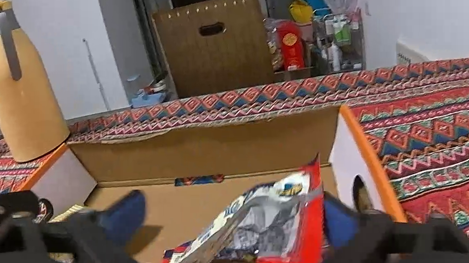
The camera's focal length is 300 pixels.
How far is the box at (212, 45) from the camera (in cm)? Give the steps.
Actual size ≈ 37.4 cm
Opposite edges: (164, 55), (266, 36)
Size in pixels = √((266 - 164)² + (55 - 36)²) = 104 px
Distance from the camera = focal length · actual size / size in pixels = 300 · 37.4 / 104 = 107.9 cm
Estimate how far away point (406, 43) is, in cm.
119.3
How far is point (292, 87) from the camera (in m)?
0.52
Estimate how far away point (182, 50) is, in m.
1.05
